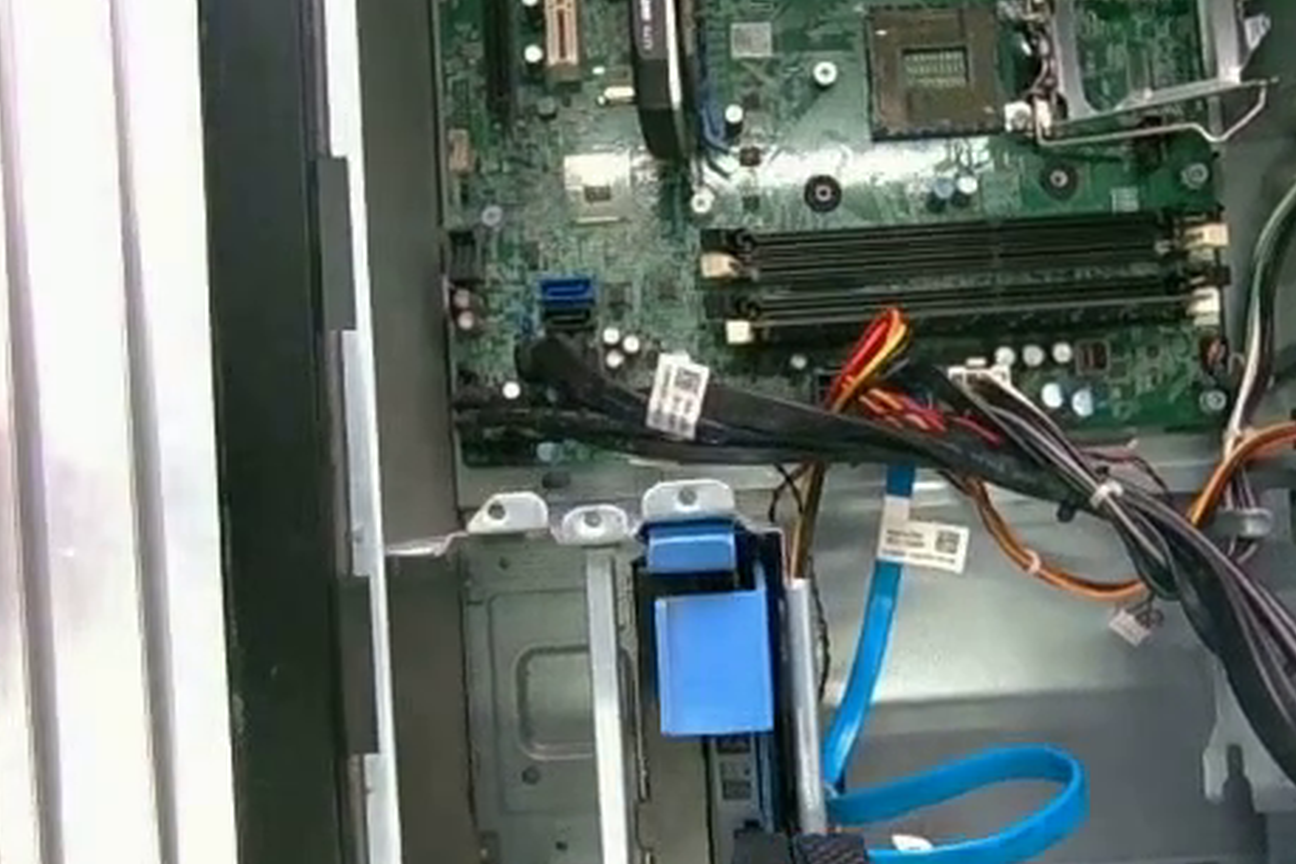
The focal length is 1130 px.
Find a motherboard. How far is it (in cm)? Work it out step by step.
Pixel: (749, 55)
Edges: (444, 98), (1164, 98)
Size in pixels = 1164 - 444 = 720 px
Actual size: about 22.4 cm
Depth = focal length * actual size / size in pixels = 1130 * 22.4 / 720 = 35.2 cm
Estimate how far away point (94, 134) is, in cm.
38.0
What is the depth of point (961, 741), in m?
0.368
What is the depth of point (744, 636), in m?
0.213
